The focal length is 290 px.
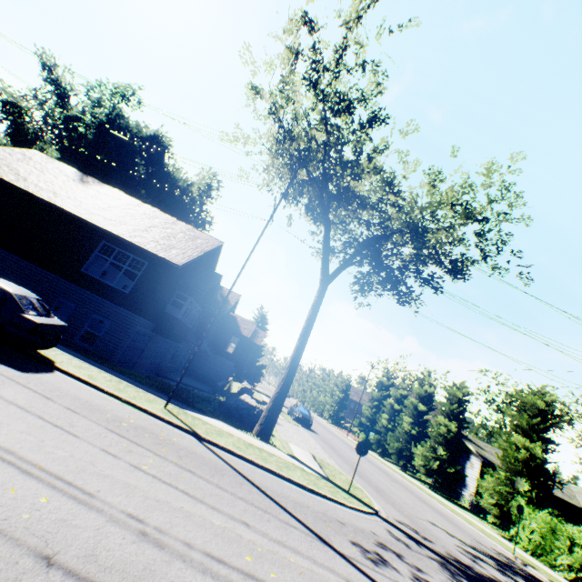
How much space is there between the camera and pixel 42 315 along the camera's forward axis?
8.95 metres

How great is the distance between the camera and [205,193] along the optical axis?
1710 inches

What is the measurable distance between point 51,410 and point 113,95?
1798 inches

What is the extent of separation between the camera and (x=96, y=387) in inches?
355

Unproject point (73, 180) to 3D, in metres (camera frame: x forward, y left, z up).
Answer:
(20.72, 15.51, 7.87)

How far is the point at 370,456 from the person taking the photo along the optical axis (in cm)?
3073

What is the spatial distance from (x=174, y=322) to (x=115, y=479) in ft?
49.5

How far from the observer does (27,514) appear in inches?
130

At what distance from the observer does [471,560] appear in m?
10.1

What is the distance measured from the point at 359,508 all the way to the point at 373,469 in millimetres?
14080

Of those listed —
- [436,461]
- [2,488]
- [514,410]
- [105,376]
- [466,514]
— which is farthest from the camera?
[514,410]

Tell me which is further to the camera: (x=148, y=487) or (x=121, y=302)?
(x=121, y=302)

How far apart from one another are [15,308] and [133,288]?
802 cm

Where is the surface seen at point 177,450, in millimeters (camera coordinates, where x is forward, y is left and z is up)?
(7258, 2824, -3980)

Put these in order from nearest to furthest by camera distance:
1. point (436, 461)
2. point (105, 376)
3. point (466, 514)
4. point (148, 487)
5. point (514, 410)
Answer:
1. point (148, 487)
2. point (105, 376)
3. point (466, 514)
4. point (436, 461)
5. point (514, 410)

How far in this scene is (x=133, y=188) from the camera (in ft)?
133

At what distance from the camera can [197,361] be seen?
34562 millimetres

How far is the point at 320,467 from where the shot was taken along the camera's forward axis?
12.8m

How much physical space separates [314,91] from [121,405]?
54.9 ft

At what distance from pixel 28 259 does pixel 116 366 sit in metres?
8.32

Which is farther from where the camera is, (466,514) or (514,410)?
(514,410)

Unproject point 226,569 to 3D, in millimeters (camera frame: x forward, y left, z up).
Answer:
(3955, 871, -3788)
